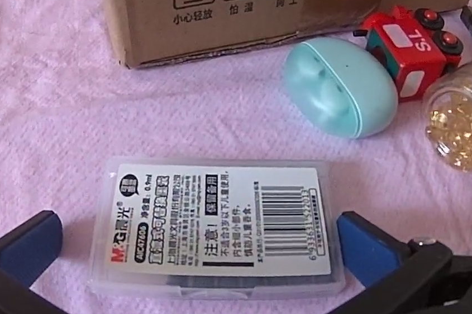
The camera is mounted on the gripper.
right or left: where does the red toy truck have to go to get to the barcode label?
Answer: left
Which horizontal direction does the mint egg-shaped case at [341, 94] take toward the red toy truck in this image, right or left?
Answer: right
If the robot picked up the barcode label, which way would it have to carry it in the image to reach the mint egg-shaped case at [341, 94], down or up?
Answer: up
Picture-wise, does getting the red toy truck to the barcode label require moving it down or up?
Answer: down
